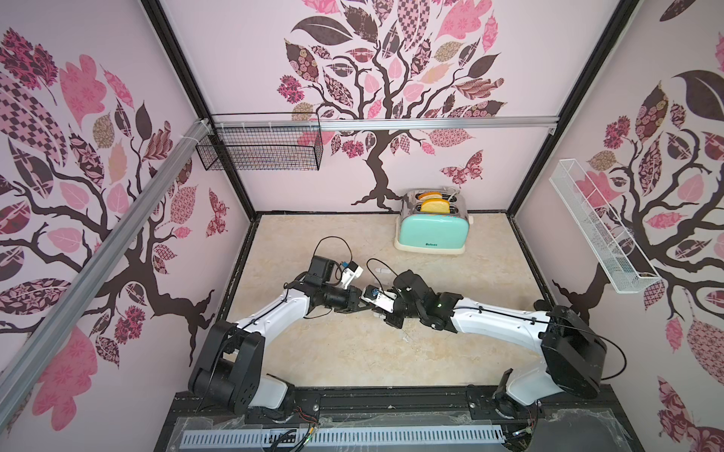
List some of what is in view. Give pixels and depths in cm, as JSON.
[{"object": "mint green toaster", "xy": [430, 222], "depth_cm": 97.1}, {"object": "white slotted cable duct", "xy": [467, 433], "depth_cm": 71.6}, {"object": "black base rail", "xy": [398, 410], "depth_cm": 75.4}]
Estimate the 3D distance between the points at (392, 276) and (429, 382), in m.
0.369
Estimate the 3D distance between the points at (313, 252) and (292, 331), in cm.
33.3
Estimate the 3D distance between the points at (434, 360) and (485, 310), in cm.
36.8
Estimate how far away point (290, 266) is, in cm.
108.3
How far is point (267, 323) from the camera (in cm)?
49.9
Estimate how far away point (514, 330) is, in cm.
48.9
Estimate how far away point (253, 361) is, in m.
0.440
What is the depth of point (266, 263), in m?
1.069
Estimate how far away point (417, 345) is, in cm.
86.5
